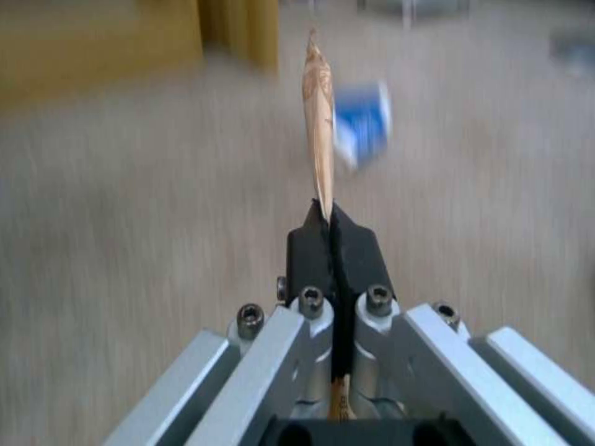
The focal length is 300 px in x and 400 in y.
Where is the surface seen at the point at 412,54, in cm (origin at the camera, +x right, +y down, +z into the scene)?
(17.0, -19.2, 45.2)

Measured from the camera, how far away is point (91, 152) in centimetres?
29.4

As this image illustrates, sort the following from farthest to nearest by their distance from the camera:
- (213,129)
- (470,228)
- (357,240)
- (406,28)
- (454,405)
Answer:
(406,28) > (213,129) > (470,228) > (357,240) > (454,405)

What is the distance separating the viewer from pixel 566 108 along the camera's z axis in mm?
375

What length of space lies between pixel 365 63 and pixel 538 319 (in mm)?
321

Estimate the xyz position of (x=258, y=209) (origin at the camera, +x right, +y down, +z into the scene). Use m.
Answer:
(-0.037, -0.009, 0.266)

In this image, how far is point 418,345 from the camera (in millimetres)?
73

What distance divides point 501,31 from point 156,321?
0.621 m

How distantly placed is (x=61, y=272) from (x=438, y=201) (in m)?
0.316

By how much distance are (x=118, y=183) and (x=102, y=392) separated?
0.148 metres

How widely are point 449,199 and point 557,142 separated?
16.7cm

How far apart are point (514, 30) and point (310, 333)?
63.3cm

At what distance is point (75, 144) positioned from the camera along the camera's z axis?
29.9 cm

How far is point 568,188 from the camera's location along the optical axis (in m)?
0.295

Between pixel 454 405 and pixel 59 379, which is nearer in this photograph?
pixel 454 405

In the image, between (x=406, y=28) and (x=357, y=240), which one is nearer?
(x=357, y=240)

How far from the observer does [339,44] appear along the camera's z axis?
0.460 metres

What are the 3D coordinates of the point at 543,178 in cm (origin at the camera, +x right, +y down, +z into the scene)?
(24.8, -3.4, 30.2)

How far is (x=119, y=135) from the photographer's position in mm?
309

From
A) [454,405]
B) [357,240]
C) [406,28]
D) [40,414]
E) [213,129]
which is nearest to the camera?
[454,405]

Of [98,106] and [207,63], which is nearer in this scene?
[98,106]

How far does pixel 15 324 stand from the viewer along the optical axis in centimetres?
19.8

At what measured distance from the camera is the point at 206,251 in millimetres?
238
